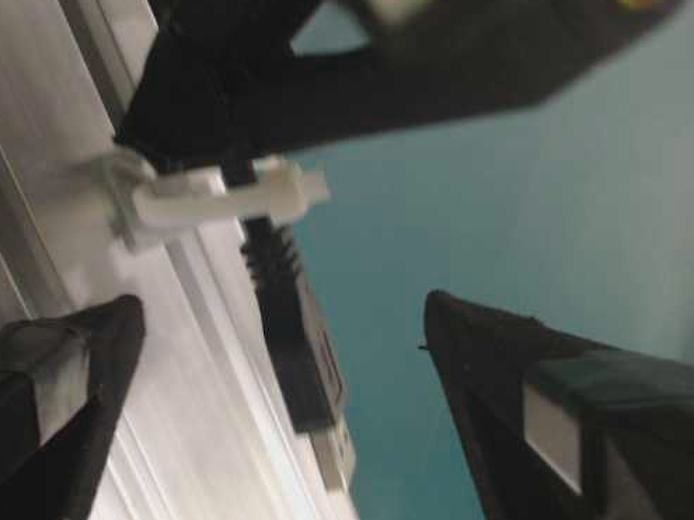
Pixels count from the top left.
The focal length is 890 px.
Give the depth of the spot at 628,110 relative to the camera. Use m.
The distance from the camera to the spot at 628,110 is 0.323 metres.
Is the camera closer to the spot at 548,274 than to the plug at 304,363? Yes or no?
no
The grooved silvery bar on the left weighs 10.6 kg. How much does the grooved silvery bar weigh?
10.6 kg
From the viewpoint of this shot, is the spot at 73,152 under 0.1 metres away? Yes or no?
no
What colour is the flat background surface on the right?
The background surface is teal blue.
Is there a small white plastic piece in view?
Yes, there is a small white plastic piece in view.
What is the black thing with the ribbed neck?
It is a cable plug that looks like a USB connector.
